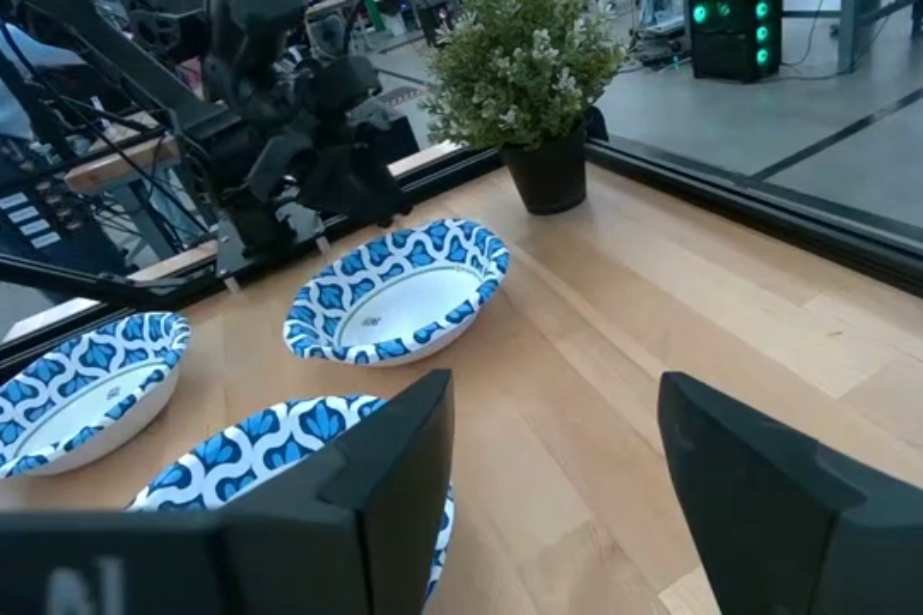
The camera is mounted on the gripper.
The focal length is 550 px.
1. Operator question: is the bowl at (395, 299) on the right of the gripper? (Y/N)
N
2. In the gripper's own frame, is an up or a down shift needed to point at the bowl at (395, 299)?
down
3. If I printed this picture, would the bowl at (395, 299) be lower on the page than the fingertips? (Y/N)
N
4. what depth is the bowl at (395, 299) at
49.9 cm
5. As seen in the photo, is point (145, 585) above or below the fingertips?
below
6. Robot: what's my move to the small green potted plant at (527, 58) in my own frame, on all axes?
left: 0.0 cm, up: 8.8 cm, forward: 38.8 cm
